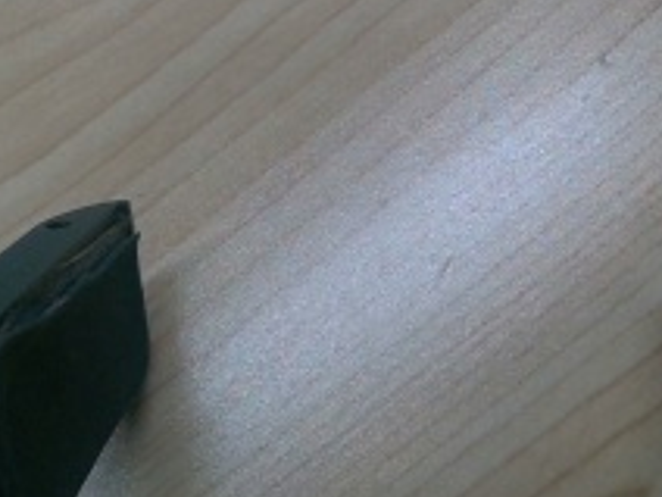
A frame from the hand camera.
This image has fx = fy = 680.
Question: How far from the surface at [107, 329] is the surface at [560, 120]?
A: 4.4 cm
B: 8.1 cm
C: 15.1 cm
Answer: B: 8.1 cm

Question: What is the Euclidean distance between the surface at [39, 489] and the surface at [201, 464]?
A: 3.0 cm
B: 4.5 cm
Answer: A: 3.0 cm

Question: What's the as-the-crow-flies distance from the surface at [17, 123] to the surface at [654, 67]?
A: 6.4 cm
B: 3.7 cm
C: 19.8 cm
D: 11.3 cm
Answer: D: 11.3 cm

Question: Work out which of the surface at [39, 489] and the surface at [560, 120] is closer to the camera.
A: the surface at [39, 489]
B: the surface at [560, 120]
Answer: A: the surface at [39, 489]

Question: The surface at [51, 473] closer than the surface at [17, 123]?
A: No
B: Yes
Answer: B: Yes

Question: Estimate how far from the lens the surface at [107, 329] is.
A: 17.9 cm
B: 8.4 cm
Answer: B: 8.4 cm

